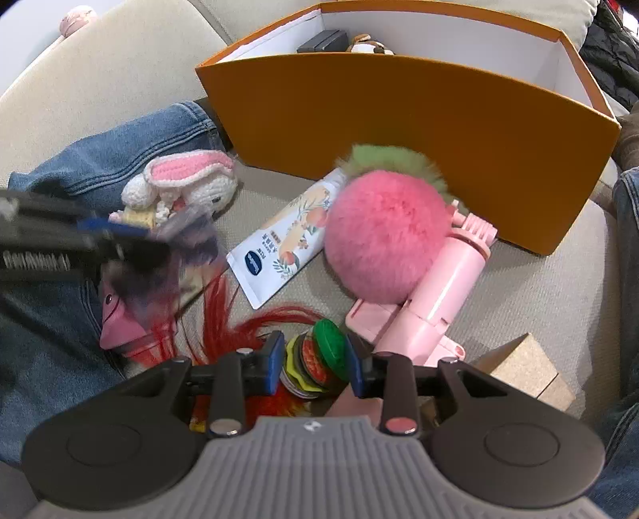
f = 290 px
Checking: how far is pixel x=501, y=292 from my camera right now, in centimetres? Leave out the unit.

18.2

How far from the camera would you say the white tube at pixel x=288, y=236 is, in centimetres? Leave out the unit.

23.0

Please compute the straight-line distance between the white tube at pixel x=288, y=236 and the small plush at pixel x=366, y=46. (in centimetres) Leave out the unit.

25.2

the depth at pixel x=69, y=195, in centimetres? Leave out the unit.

22.0

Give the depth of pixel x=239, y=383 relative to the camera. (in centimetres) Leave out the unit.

7.6

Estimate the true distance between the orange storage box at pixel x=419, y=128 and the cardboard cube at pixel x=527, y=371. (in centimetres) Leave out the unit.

14.9

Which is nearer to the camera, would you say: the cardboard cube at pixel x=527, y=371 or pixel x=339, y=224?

cardboard cube at pixel x=527, y=371

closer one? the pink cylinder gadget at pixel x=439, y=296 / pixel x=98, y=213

pink cylinder gadget at pixel x=439, y=296

